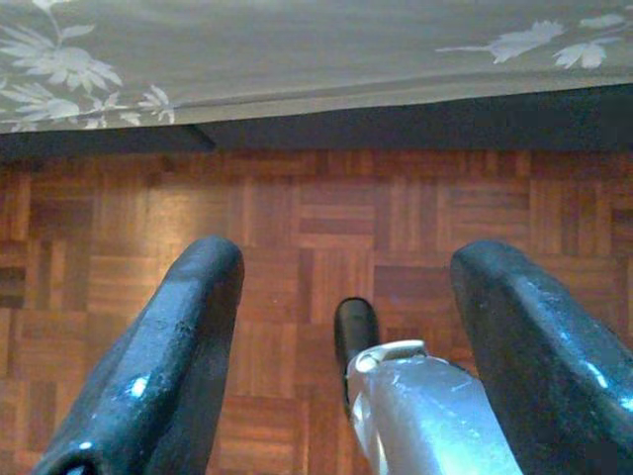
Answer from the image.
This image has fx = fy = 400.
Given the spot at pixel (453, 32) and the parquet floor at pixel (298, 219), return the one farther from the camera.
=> parquet floor at pixel (298, 219)
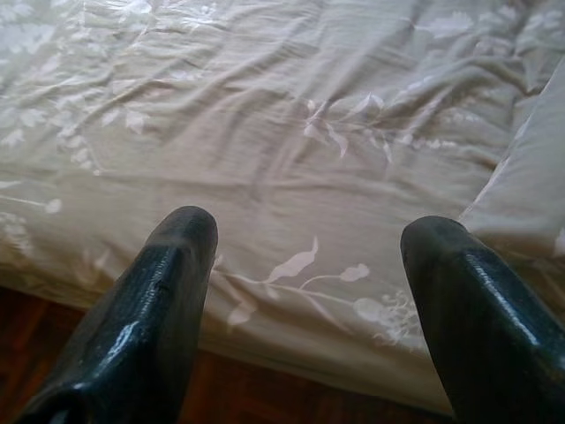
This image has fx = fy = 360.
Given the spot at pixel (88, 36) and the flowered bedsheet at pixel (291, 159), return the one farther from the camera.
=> spot at pixel (88, 36)
